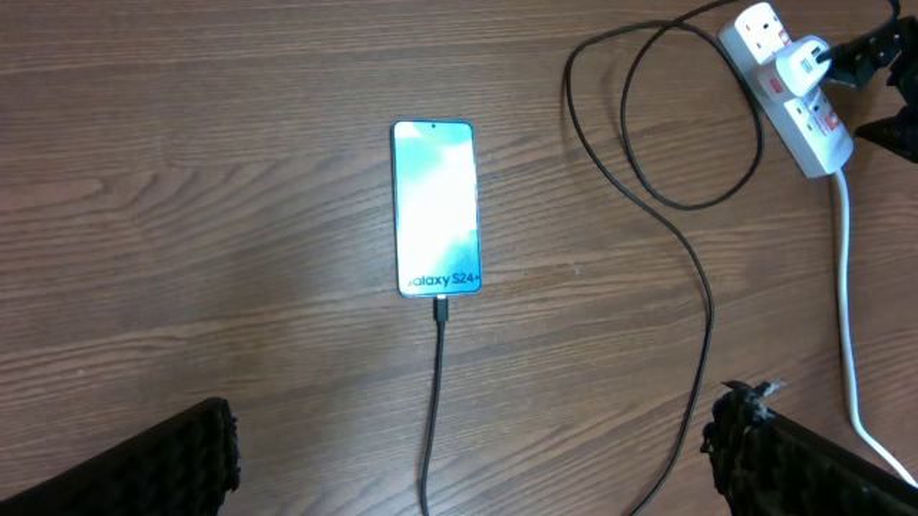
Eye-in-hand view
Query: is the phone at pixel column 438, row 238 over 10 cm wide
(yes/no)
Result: No
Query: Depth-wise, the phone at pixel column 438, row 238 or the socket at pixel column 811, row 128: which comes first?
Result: The phone
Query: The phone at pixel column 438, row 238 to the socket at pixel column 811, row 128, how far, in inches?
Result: 17.4 in
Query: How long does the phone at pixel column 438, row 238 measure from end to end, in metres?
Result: 0.157 m
